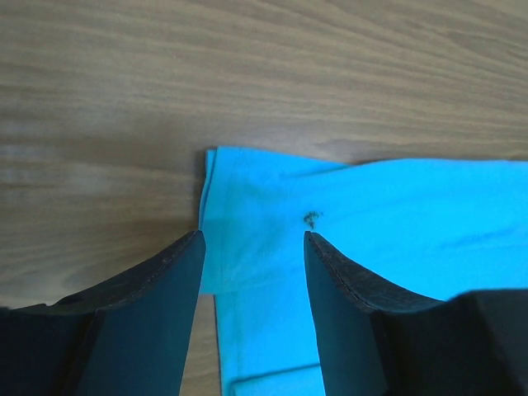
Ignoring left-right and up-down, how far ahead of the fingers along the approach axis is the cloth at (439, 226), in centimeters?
about 6.2cm
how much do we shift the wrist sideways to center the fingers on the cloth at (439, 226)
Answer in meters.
right 0.142m
